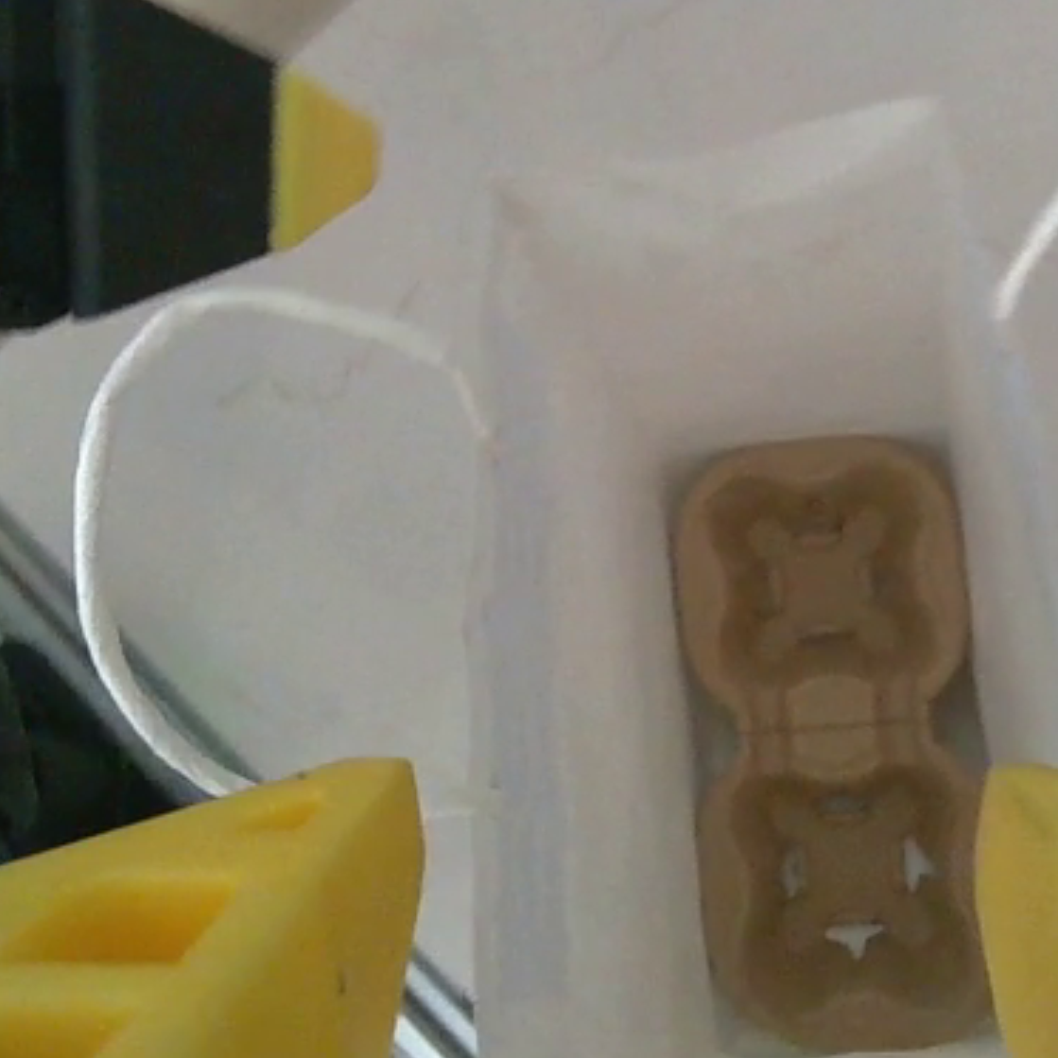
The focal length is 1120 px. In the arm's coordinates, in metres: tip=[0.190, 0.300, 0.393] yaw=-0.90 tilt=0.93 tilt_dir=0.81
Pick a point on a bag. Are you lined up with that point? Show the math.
Bag: pixel (577, 730)
Where the gripper would land if it went straight down: (866, 927)
Error right in the picture: about -0.065 m
Error up in the picture: about 0.043 m
Picture right, in the arm's axes = (cos(yaw), sin(yaw)) = (cos(-0.90), sin(-0.90)) = (0.622, -0.783)
Picture up, in the arm's axes = (-sin(yaw), cos(yaw)) = (0.783, 0.622)
Move = error right * picture right + error up * picture up = -0.065 * (0.622, -0.783) + 0.043 * (0.783, 0.622) = (-0.007, 0.078) m
New position = tip + move = (0.190, 0.300) + (-0.007, 0.078) = (0.183, 0.378) m
Length of the move = sqrt((-0.007)^2 + 0.078^2) = 0.078 m
Lined up (within 0.02 m)? 0.078 >= 0.02, so no
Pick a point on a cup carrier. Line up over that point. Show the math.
Cup carrier: pixel (818, 744)
Where the gripper would land if it went straight down: (866, 927)
Error right in the picture: about -0.013 m
Error up in the picture: about 0.060 m
Picture right, in the arm's axes = (cos(yaw), sin(yaw)) = (cos(-0.90), sin(-0.90)) = (0.622, -0.783)
Picture up, in the arm's axes = (-sin(yaw), cos(yaw)) = (0.783, 0.622)
Move = error right * picture right + error up * picture up = -0.013 * (0.622, -0.783) + 0.060 * (0.783, 0.622) = (0.039, 0.047) m
New position = tip + move = (0.190, 0.300) + (0.039, 0.047) = (0.229, 0.347) m
Length of the move = sqrt(0.039^2 + 0.047^2) = 0.061 m
Already lined up (within 0.02 m)? 0.061 >= 0.02, so no
